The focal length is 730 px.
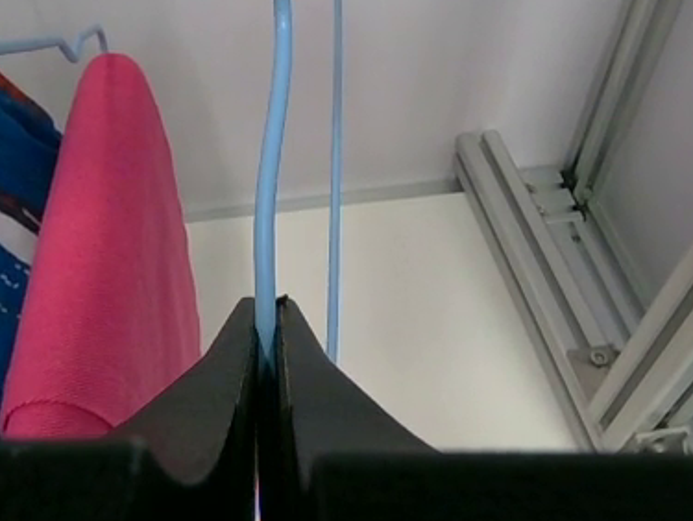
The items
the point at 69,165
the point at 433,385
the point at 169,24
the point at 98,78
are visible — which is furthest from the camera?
the point at 433,385

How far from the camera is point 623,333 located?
24.53 inches

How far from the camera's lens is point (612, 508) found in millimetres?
35

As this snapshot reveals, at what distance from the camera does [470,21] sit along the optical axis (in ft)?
1.882

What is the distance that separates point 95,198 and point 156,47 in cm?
27.6

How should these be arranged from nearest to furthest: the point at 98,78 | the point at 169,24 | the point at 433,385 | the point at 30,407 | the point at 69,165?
1. the point at 30,407
2. the point at 69,165
3. the point at 98,78
4. the point at 169,24
5. the point at 433,385

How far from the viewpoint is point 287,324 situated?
0.417ft

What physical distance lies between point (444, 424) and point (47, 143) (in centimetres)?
34.7

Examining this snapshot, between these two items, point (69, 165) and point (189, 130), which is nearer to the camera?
point (69, 165)

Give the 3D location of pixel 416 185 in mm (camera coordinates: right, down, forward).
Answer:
(66, -73, 705)

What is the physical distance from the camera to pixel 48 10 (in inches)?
19.13

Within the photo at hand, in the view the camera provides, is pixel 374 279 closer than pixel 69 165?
No

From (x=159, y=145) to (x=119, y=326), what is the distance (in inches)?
5.79

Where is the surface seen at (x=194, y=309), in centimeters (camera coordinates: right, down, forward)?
(-10.3, 3.3, 48.4)

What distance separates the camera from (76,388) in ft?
0.765

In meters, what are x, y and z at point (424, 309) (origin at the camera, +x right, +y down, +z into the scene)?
(0.063, 0.040, 0.612)

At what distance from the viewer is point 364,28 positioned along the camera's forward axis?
558mm

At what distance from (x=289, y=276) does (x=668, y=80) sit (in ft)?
1.124

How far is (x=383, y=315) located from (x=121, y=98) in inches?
12.65

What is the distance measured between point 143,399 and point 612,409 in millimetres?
326

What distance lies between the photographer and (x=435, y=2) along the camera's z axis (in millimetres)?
552

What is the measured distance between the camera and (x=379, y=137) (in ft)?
2.153
